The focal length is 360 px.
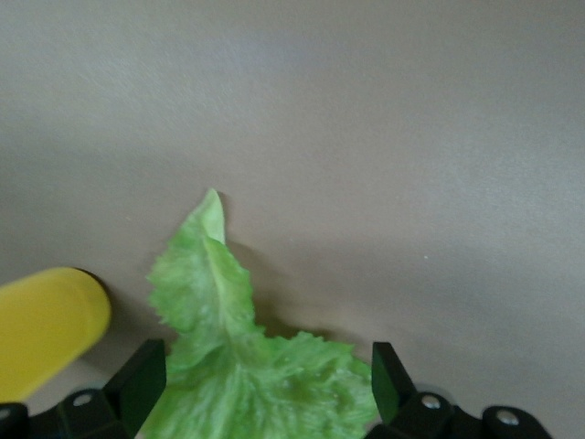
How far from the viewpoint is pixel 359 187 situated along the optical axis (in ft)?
0.60

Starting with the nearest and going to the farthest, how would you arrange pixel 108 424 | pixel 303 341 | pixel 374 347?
pixel 108 424 < pixel 374 347 < pixel 303 341

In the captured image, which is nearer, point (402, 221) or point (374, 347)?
point (374, 347)

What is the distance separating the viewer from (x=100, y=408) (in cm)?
10.3

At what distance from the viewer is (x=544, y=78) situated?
17.5cm

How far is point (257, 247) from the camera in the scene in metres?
0.19

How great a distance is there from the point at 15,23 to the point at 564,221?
0.978 ft

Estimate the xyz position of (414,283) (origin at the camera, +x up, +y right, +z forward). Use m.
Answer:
(-0.033, 0.064, 0.189)

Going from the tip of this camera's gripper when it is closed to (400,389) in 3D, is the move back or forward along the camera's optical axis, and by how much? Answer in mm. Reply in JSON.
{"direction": "back", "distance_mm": 50}

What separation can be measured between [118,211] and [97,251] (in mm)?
25

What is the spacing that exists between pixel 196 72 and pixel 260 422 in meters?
0.19

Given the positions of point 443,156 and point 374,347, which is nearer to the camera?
point 374,347

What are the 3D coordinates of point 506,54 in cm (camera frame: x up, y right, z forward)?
(8.3, 10.5, 17.4)

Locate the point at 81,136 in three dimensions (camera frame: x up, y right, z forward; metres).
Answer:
(0.044, -0.111, 0.182)

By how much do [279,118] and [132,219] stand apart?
0.09 meters

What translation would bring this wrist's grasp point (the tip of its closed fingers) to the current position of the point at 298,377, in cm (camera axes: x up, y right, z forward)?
(-2.3, 1.3, 2.4)

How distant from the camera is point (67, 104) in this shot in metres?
0.18

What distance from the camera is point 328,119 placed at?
17.9 centimetres

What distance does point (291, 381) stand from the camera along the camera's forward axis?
0.615 feet

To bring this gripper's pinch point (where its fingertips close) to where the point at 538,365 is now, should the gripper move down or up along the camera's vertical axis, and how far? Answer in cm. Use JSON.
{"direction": "down", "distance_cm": 2.0}

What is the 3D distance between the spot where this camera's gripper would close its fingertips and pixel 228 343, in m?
0.03

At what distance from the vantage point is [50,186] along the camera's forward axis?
0.19 meters

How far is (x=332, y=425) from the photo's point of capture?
0.19 meters

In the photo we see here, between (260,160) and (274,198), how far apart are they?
0.068 feet

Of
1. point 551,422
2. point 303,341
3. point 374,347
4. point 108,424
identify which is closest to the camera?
point 108,424

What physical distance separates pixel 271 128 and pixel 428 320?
0.433 ft

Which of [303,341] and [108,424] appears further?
[303,341]
